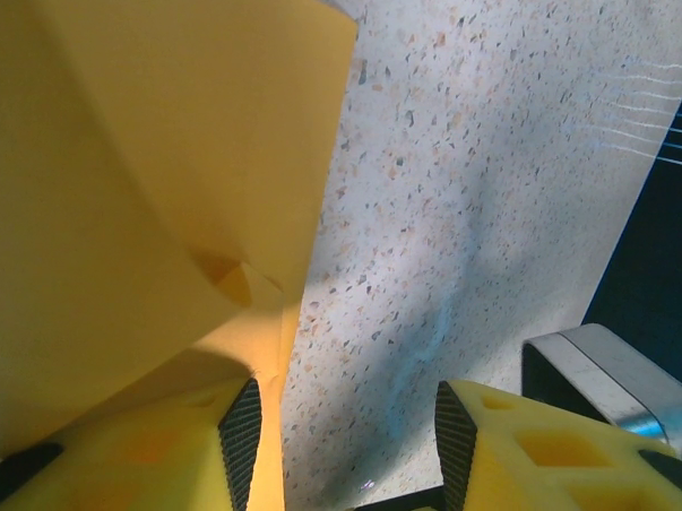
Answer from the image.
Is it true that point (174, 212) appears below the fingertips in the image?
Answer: No
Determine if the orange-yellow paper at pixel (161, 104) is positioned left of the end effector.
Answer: Yes
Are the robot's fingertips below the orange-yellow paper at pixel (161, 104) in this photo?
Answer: Yes
